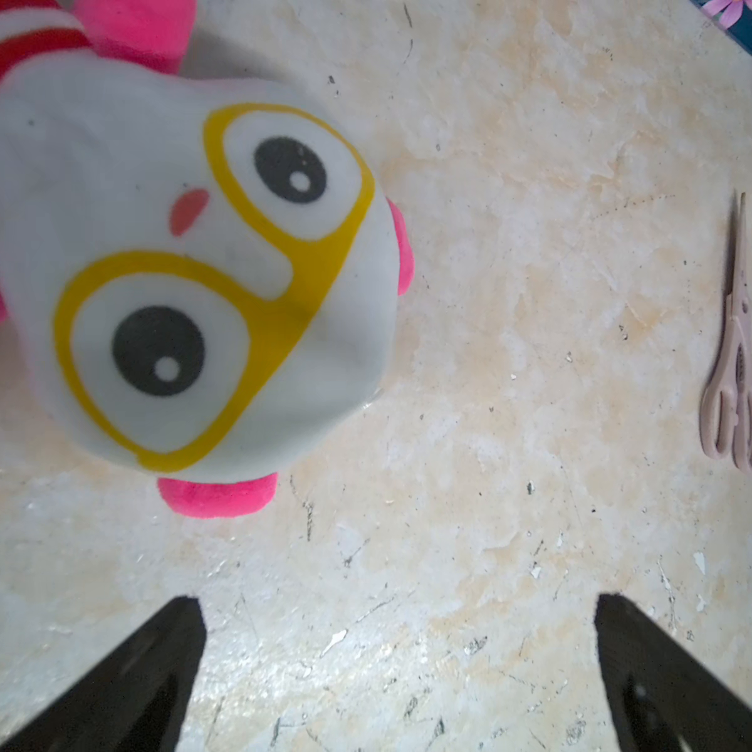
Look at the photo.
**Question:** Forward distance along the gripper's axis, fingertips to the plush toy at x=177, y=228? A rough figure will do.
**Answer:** 4 cm

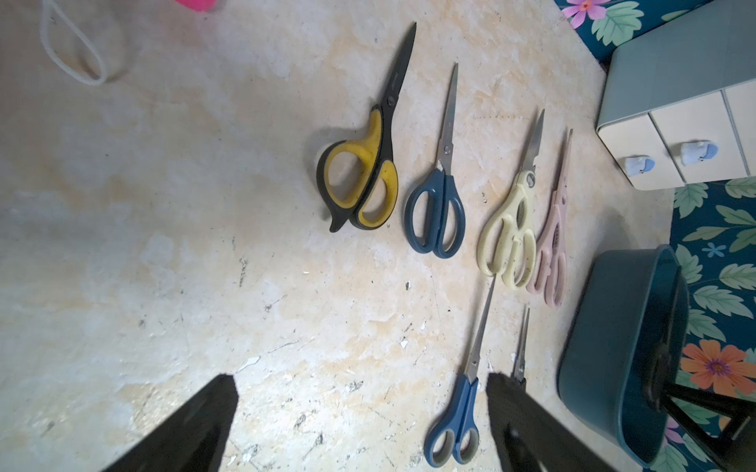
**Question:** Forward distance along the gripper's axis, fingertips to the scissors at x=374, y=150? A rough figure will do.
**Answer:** 14 cm

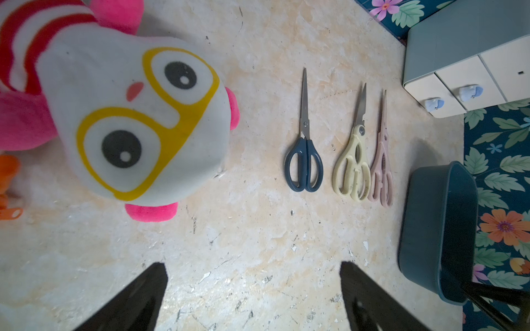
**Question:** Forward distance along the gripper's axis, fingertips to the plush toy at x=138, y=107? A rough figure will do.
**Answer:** 5 cm

